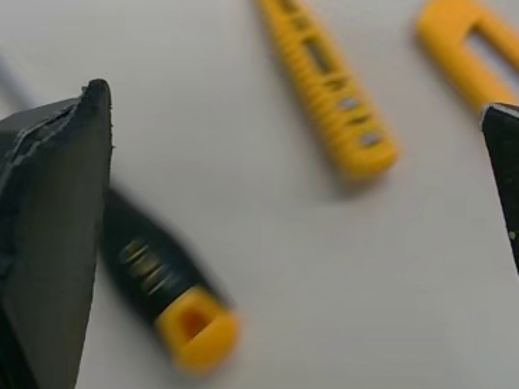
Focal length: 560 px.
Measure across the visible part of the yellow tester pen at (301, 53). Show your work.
Real size ≈ 2.1 cm
Edge pixels: (285, 63), (329, 37)
Size in pixels = √((329 − 285)² + (63 − 37)²) = 51 px
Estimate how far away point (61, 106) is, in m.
0.086
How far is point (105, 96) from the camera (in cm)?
9.9
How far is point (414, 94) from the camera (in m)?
0.213
